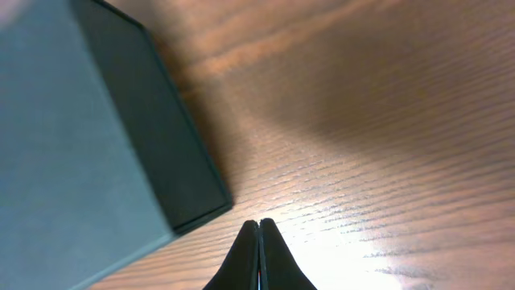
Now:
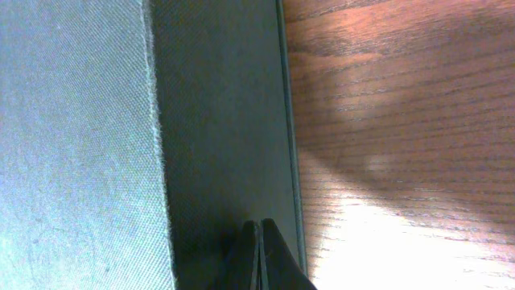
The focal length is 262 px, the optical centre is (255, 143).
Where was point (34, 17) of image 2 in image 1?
out of view
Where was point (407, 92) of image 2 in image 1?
[220, 104]
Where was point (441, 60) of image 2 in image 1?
[229, 86]
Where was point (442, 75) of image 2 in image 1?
[231, 93]
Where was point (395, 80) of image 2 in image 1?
[214, 99]
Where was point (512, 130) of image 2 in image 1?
[260, 111]
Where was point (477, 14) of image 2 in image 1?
[236, 65]
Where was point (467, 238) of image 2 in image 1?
[259, 167]
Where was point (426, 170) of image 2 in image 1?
[236, 139]
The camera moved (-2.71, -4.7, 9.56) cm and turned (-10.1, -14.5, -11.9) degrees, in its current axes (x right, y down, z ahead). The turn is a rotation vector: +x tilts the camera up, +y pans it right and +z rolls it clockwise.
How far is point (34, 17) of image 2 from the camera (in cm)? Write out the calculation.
Same point in image 1: out of view, so can't triangulate
Depth by eye ≈ 9.2 cm
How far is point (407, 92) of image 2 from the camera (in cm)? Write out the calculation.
Same point in image 1: (220, 104)
Lens distortion: small
With the camera's turn undone = (220, 104) rotated by (10.1, 14.5, 11.9) degrees = (301, 55)
Parallax in x = 301 − 407 = -106 px
Pixels from centre = 301 − 255 = 46 px
Depth = (focal length × move right − pixels from centre × move ahead) ÷ parallax = (262 × (-2.71) − 46 × 9.56) ÷ (-106) = (-710.02 − 439.76) ÷ (-106) = -1149.78 ÷ (-106) = 10.8 cm
